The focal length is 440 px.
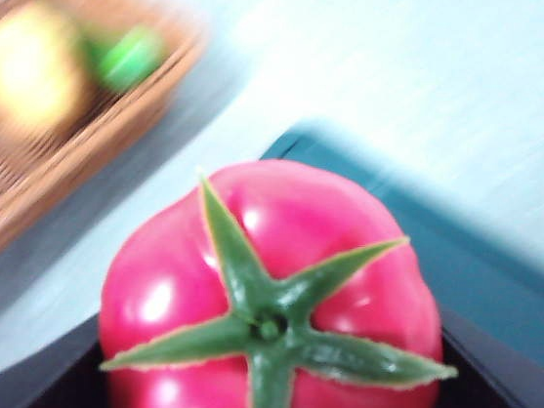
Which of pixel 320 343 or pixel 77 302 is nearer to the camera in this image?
pixel 320 343

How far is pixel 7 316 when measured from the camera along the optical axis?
0.283 meters

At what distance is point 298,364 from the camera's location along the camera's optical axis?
2.96 inches

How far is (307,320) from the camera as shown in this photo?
77 millimetres

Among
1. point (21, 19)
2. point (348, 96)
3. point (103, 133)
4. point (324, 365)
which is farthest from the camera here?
point (348, 96)

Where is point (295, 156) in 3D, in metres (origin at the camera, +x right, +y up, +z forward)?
(0.018, 0.036, 0.332)

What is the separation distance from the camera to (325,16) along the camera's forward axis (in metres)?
0.398

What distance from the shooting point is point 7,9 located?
344 millimetres

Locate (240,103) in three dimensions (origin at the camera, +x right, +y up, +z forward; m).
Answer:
(-0.025, 0.082, 0.356)

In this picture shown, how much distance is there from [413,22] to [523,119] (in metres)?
0.128

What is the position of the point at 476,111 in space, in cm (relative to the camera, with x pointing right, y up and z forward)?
(16.3, 7.4, 35.1)

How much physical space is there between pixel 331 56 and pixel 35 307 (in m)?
0.296

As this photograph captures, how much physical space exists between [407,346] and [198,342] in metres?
0.036

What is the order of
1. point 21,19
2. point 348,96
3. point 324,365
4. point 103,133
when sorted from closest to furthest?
1. point 324,365
2. point 103,133
3. point 21,19
4. point 348,96

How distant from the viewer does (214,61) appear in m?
0.376

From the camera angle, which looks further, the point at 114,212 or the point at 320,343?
the point at 114,212

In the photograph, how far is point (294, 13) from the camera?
0.400 metres

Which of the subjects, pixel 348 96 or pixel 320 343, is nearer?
pixel 320 343

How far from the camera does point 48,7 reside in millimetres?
328

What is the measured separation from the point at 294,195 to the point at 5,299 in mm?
277

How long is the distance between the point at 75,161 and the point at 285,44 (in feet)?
0.693

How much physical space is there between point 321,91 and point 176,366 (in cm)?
31.5

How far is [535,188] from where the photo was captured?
0.319 metres
